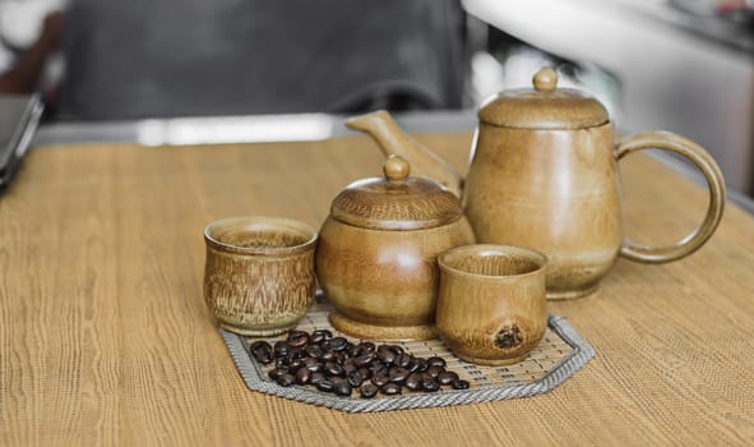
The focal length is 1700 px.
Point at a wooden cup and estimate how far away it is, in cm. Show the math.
Position in the image: (491, 303)
Opposite edges: (491, 364), (493, 245)
Apparent size = sqrt((493 - 491)^2 + (364 - 245)^2) = 119 px
Real size ≈ 6.3 cm
Depth = focal length * real size / apparent size = 1700 * 6.3 / 119 = 90.0 cm
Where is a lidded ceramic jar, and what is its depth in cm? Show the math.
Position in the image: (388, 253)
Opposite edges: (364, 337), (407, 162)
Apparent size = sqrt((407 - 364)^2 + (337 - 162)^2) = 180 px
Real size ≈ 9.9 cm
Depth = focal length * real size / apparent size = 1700 * 9.9 / 180 = 93.5 cm
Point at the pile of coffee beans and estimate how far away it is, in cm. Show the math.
Position in the image: (352, 365)
Opposite edges: (250, 353), (467, 383)
Apparent size = sqrt((467 - 250)^2 + (383 - 353)^2) = 219 px
Real size ≈ 11.5 cm
Depth = focal length * real size / apparent size = 1700 * 11.5 / 219 = 89.3 cm
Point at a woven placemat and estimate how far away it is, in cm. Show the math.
Position in the image: (481, 378)
Opposite edges: (241, 373), (588, 360)
Apparent size = sqrt((588 - 241)^2 + (373 - 360)^2) = 347 px
Real size ≈ 18.4 cm
Depth = focal length * real size / apparent size = 1700 * 18.4 / 347 = 90.1 cm
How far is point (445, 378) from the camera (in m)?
0.880
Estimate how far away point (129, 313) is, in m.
0.986
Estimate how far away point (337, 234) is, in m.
0.936
